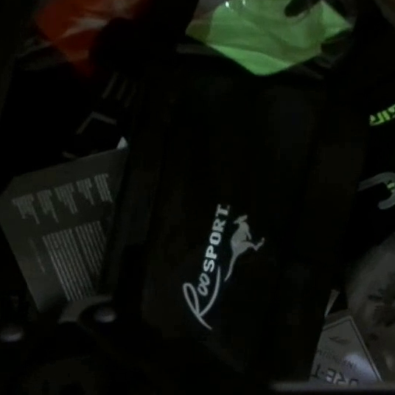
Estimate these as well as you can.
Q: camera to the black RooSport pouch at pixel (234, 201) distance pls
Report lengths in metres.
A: 0.241 metres
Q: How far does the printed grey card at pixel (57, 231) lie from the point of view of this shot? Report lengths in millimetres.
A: 254 millimetres
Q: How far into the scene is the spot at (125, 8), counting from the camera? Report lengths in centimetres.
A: 23.4 centimetres
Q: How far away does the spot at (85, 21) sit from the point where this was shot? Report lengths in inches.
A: 9.1 inches
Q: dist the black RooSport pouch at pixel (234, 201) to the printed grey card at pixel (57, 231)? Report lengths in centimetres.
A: 8.5 centimetres
